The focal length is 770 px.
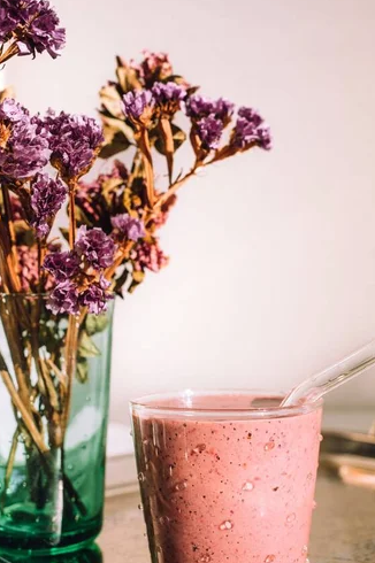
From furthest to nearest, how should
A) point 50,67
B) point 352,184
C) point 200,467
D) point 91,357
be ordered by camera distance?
point 352,184
point 50,67
point 91,357
point 200,467

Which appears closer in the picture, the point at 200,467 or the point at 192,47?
the point at 200,467

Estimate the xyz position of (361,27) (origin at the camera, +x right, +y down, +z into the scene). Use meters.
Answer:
(0.34, -0.50, 1.52)

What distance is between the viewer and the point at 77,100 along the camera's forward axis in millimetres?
1108

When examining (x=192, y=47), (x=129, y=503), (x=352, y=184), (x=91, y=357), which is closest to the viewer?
(x=91, y=357)

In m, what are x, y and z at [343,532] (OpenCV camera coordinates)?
(0.13, 0.21, 0.65)

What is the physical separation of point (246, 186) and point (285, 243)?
0.47 ft

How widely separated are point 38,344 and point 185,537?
192 mm

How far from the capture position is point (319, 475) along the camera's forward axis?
2.80ft

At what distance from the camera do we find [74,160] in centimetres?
50

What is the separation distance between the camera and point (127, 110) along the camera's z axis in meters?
0.57

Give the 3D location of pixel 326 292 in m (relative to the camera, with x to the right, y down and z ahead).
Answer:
(0.27, 0.02, 1.51)

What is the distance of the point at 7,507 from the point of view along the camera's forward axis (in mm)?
585

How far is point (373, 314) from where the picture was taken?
62.8 inches

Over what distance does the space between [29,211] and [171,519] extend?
226 millimetres

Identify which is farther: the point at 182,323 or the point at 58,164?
the point at 182,323

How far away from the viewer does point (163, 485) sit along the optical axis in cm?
49

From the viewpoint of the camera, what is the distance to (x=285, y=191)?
1418 mm

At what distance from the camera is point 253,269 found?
1382 millimetres

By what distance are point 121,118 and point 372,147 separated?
987mm

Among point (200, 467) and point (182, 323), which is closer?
point (200, 467)

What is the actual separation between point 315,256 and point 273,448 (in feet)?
3.46

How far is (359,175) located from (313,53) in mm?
256
